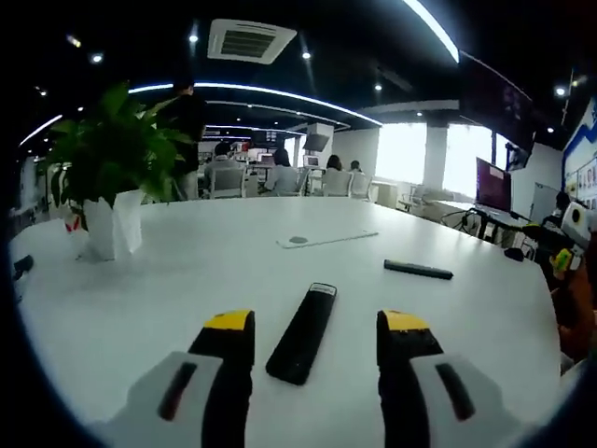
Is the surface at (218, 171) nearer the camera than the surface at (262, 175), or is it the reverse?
The surface at (218, 171).

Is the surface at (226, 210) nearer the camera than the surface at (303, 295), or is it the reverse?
The surface at (303, 295).

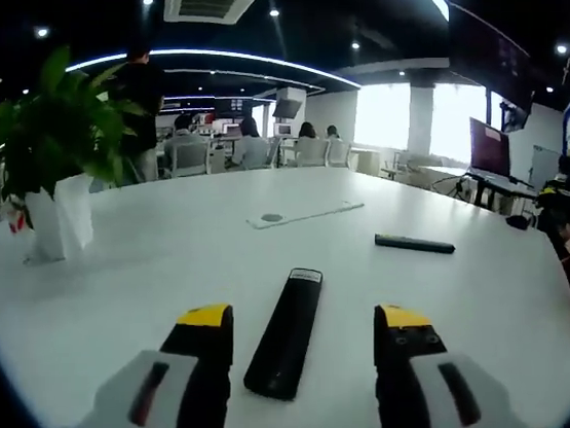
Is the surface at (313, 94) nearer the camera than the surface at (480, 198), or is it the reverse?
The surface at (480, 198).

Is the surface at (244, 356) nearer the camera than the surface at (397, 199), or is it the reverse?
The surface at (244, 356).

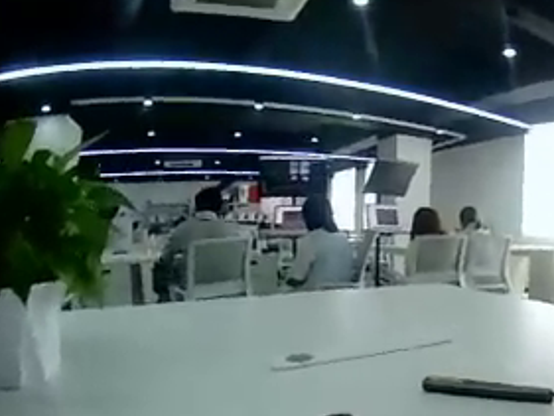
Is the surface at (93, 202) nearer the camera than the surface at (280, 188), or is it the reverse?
The surface at (93, 202).

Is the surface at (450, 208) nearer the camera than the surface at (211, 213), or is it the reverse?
The surface at (211, 213).

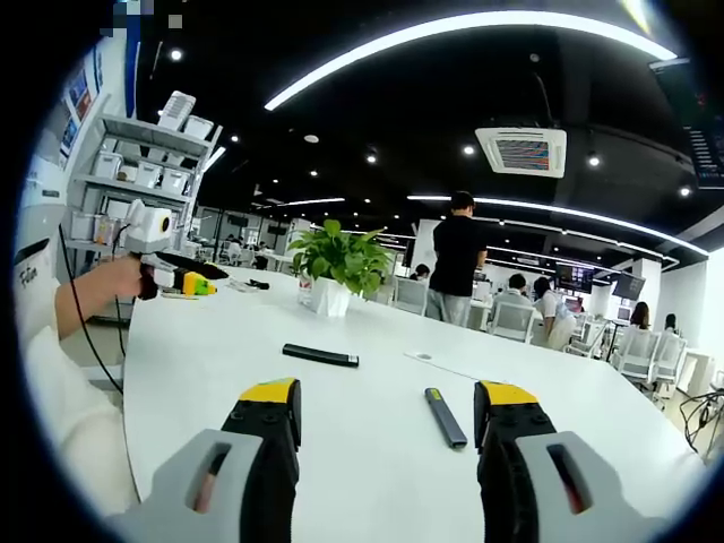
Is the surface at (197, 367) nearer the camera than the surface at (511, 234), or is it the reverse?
The surface at (197, 367).

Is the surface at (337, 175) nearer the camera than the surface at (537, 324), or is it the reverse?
The surface at (537, 324).

